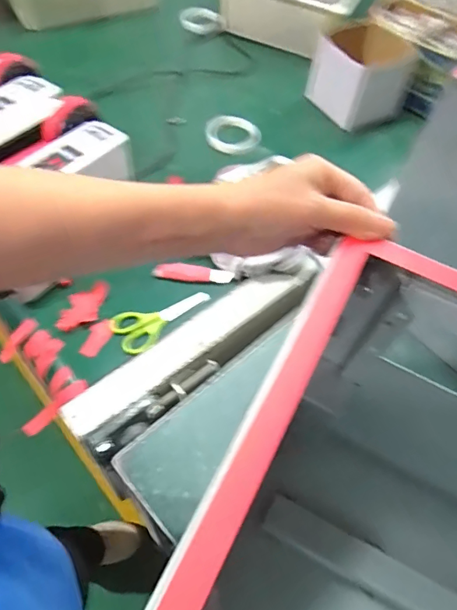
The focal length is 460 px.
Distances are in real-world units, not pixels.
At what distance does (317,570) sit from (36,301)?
45.2 centimetres

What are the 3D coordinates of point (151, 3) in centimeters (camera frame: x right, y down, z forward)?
(-17.9, -70.6, 107.1)

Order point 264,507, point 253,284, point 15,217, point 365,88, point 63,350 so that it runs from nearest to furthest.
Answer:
1. point 15,217
2. point 264,507
3. point 63,350
4. point 253,284
5. point 365,88

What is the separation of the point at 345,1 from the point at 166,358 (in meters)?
0.837

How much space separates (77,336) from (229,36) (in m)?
0.826

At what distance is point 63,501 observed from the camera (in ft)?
4.176

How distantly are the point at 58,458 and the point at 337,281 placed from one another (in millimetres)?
1251

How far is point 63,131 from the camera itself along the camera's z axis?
591 millimetres

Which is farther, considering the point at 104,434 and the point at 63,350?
the point at 63,350

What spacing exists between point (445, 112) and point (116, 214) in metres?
0.345

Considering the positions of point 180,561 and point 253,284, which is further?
point 253,284

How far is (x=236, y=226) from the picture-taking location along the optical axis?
277 mm

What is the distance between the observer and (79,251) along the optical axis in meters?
0.270

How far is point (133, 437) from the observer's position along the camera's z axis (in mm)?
519

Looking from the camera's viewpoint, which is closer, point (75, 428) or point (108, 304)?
point (75, 428)

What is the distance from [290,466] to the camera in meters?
0.491

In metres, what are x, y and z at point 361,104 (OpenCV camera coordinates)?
(0.243, -0.367, 0.836)

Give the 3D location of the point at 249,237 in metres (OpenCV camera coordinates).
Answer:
(0.013, -0.042, 0.286)

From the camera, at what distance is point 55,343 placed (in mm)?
573

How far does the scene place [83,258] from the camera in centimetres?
27.4

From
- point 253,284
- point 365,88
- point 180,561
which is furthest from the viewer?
point 365,88

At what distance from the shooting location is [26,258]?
0.266 m

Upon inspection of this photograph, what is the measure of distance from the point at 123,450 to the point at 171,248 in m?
0.309
